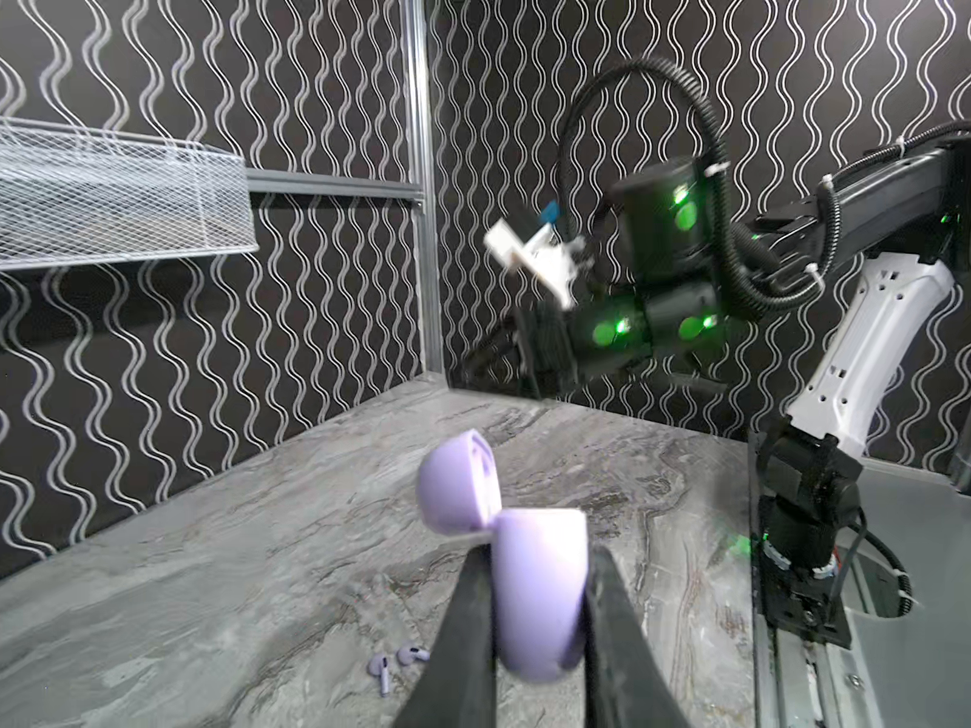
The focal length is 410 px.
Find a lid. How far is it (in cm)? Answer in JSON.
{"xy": [459, 480], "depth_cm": 8.9}
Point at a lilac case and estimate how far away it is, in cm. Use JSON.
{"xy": [541, 586], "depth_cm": 7.6}
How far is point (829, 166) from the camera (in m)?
0.60
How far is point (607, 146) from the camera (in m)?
0.74
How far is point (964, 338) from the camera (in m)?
0.59
